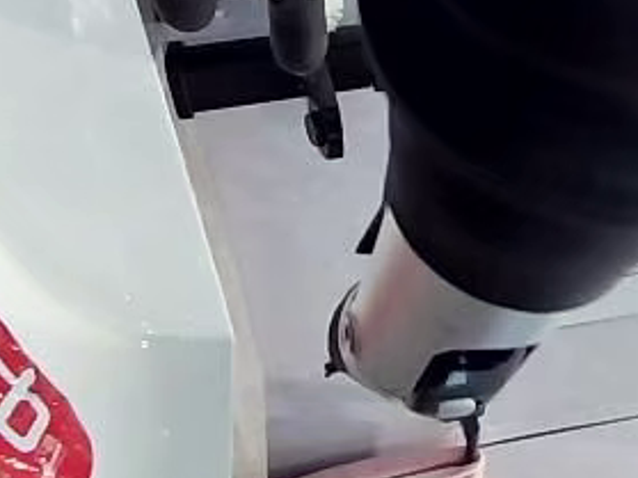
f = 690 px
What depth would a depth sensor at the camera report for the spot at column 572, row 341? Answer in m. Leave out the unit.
0.882
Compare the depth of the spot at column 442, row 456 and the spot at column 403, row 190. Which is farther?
spot at column 442, row 456
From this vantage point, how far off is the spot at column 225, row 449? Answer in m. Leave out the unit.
0.505
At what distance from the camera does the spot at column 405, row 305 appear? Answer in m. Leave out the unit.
0.112
